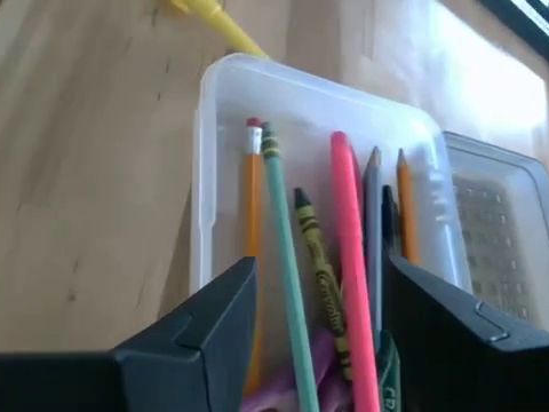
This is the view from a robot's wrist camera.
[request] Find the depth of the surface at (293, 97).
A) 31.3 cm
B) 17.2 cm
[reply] B
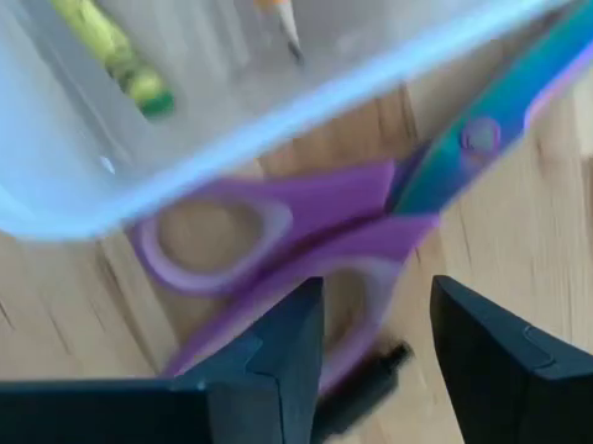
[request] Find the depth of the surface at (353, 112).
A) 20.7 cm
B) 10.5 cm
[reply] B
